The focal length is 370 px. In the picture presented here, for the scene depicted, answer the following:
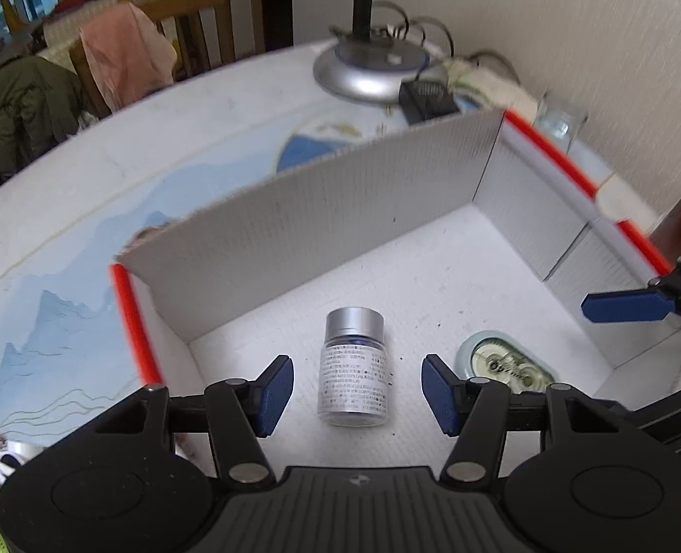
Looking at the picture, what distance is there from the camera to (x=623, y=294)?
164mm

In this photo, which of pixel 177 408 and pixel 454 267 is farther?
pixel 454 267

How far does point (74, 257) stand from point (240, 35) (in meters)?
1.994

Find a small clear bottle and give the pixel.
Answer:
(355, 372)

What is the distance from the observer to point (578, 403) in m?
0.076

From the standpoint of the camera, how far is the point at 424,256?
29.9 cm

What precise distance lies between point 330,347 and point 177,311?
10.0 centimetres

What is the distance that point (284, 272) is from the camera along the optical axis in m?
0.259

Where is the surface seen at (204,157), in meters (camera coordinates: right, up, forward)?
(-0.146, 0.126, 0.365)

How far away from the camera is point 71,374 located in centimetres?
23.9

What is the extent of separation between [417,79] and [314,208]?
28.7cm

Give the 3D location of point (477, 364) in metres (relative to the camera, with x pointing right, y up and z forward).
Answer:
(0.093, -0.060, 0.236)

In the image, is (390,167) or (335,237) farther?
(335,237)

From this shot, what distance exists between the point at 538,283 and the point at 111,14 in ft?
3.535

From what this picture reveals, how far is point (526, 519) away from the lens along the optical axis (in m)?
0.042

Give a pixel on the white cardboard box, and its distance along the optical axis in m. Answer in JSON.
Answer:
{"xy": [312, 212], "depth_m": 0.227}

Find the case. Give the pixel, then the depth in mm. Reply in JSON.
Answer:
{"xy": [506, 366], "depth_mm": 235}

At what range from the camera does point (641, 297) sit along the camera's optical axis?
0.498 ft

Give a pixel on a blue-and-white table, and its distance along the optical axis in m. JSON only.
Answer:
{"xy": [114, 158], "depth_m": 0.370}

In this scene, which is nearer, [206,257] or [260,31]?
[206,257]

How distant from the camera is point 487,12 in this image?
1.511ft
